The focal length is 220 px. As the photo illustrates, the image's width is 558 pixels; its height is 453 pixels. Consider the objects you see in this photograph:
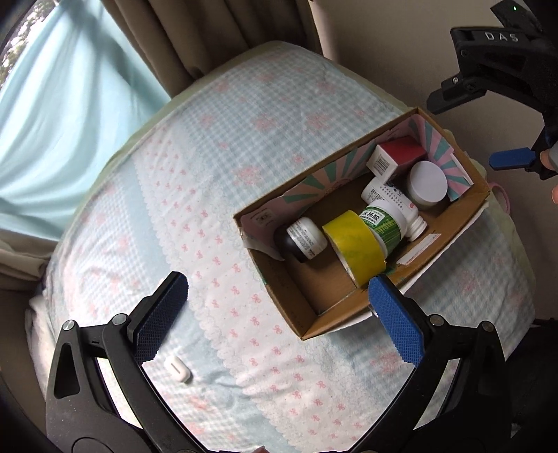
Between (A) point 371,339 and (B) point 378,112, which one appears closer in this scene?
(A) point 371,339

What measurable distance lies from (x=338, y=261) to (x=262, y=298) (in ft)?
0.459

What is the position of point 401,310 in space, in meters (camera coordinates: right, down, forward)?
(0.052, 0.040, 0.074)

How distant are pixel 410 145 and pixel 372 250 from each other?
183 millimetres

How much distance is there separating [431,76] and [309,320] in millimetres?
598

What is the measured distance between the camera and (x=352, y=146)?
0.266 m

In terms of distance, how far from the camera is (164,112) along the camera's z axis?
21.24 inches

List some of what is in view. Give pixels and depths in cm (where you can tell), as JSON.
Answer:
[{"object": "bedspread", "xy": [195, 181], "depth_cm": 44.7}, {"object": "cardboard box", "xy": [290, 306], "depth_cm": 25.0}, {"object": "pale blue curtain", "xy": [59, 115]}]

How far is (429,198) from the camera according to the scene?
0.853 ft

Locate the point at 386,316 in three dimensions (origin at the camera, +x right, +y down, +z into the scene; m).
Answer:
(0.052, 0.049, 0.086)

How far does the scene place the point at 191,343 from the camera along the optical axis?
0.344 metres

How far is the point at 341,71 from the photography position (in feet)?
1.403

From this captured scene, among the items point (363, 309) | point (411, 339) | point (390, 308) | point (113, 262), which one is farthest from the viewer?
point (113, 262)

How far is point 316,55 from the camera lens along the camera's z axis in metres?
0.466

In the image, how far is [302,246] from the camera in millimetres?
293

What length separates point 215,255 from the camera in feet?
1.276

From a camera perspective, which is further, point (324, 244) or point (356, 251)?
point (324, 244)

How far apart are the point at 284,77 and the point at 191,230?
17.14 inches
